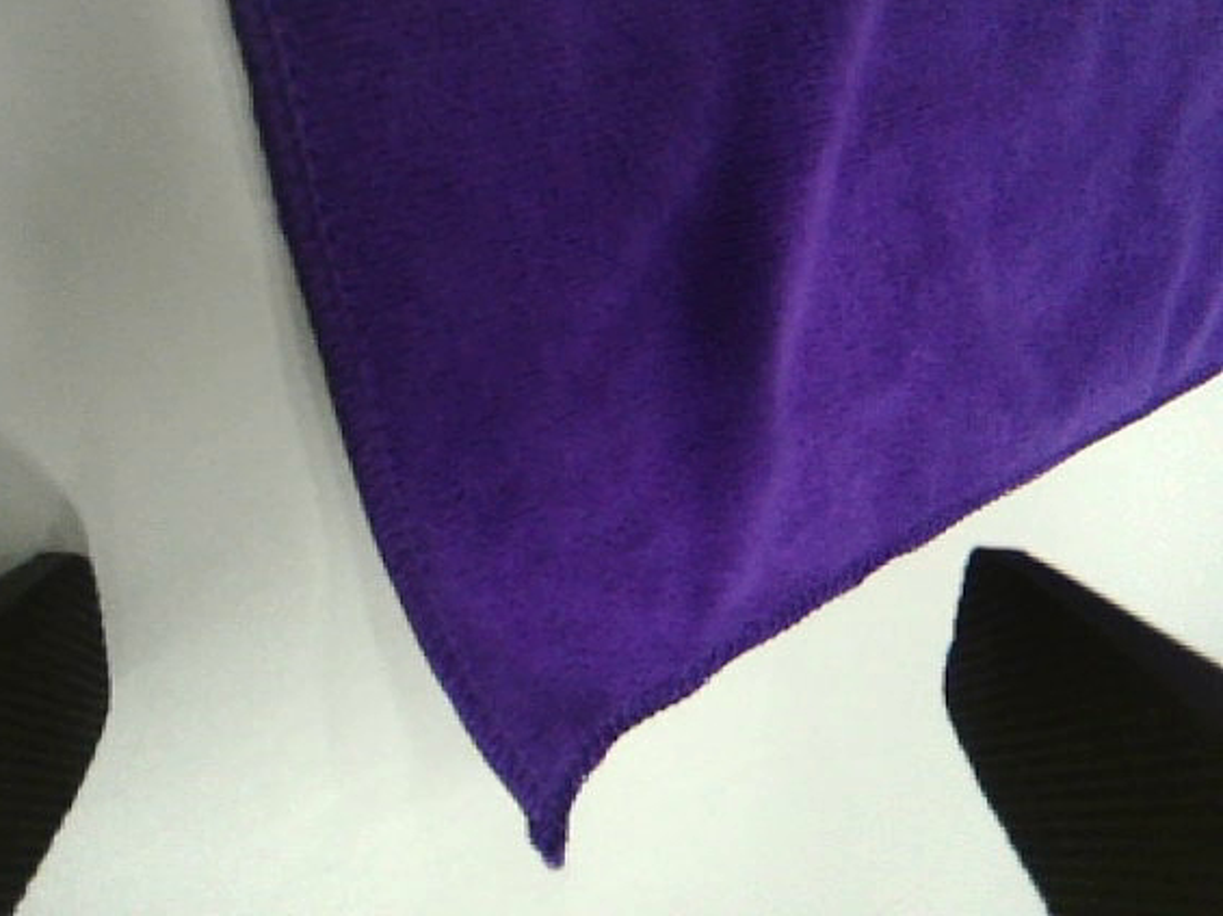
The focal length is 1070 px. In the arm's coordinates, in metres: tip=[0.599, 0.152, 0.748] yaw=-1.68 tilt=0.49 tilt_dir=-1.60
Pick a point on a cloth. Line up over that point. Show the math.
Cloth: at (739, 221)
Spot straight below the gripper: (427, 526)
Offset right in the picture ≈ 0.050 m
Offset up in the picture ≈ 0.038 m
Picture right, in the arm's axes = (cos(yaw), sin(yaw)) = (cos(-1.68), sin(-1.68)) = (-0.109, -0.994)
Picture up, in the arm's axes = (-sin(yaw), cos(yaw)) = (0.994, -0.109)
Move = offset right × picture right + offset up × picture up = 0.050 × (-0.109, -0.994) + 0.038 × (0.994, -0.109) = (0.032, -0.054) m
Goal = tip + move = (0.599, 0.152) + (0.032, -0.054) = (0.631, 0.098) m
Distance to move = √(0.032² + (-0.054)²) = 0.063 m
Lined up before moving (within 0.02 m)? 0.063 ≥ 0.02, so no
